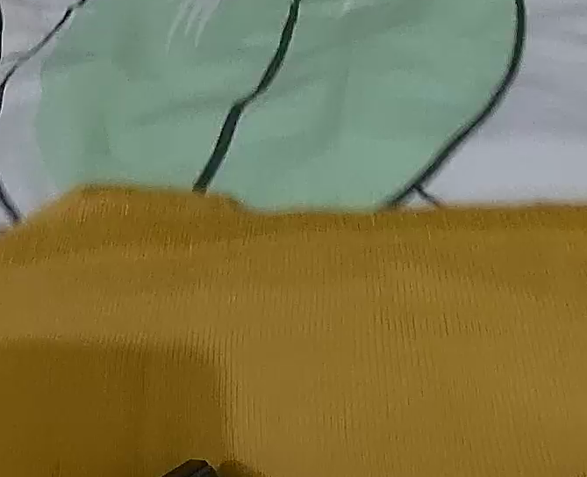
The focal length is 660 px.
### How far into the scene is the spot at (526, 357), counting from the camera?
Around 14.8cm.

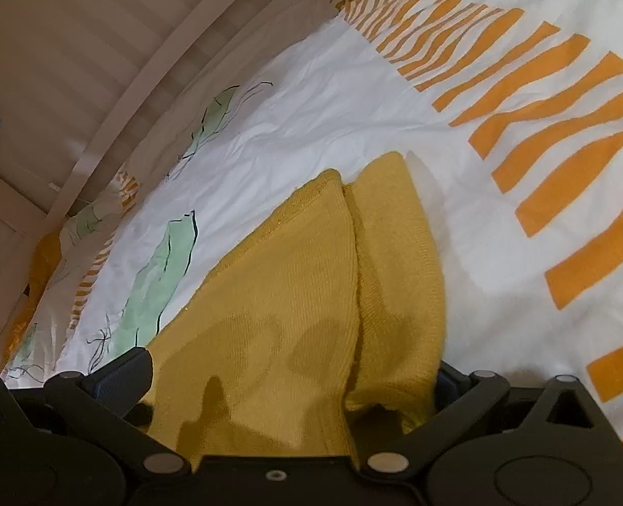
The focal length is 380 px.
### How far into the scene is the spot at (442, 219), counting from the camera?
Around 15.1cm.

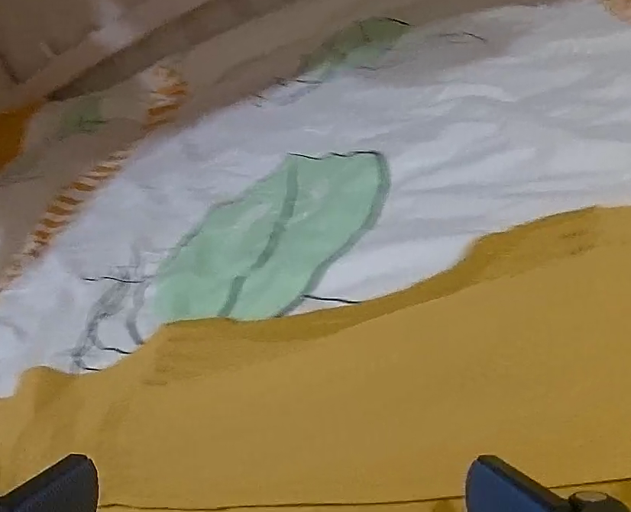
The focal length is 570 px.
### How far into the scene is the spot at (251, 348), counting from the camera?
Around 32.1cm.

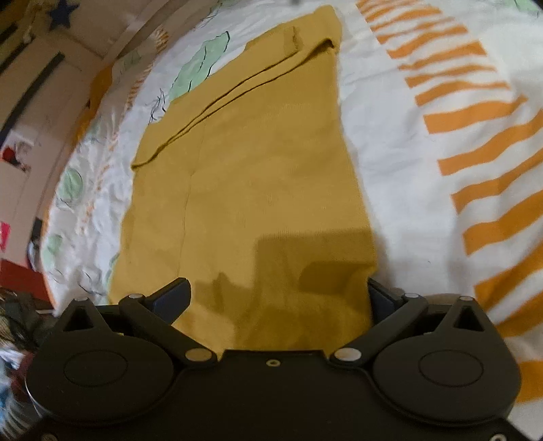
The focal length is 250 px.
### How far into the scene is the spot at (137, 113), counting from the camera?
Around 62.0cm.

